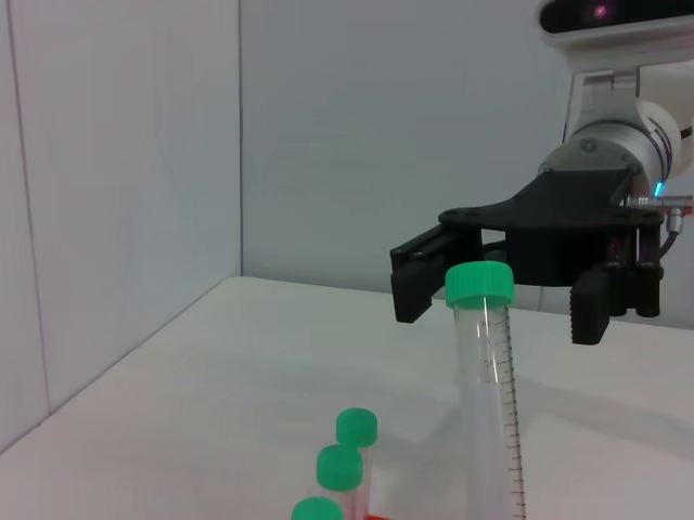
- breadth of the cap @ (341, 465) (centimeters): 2.0
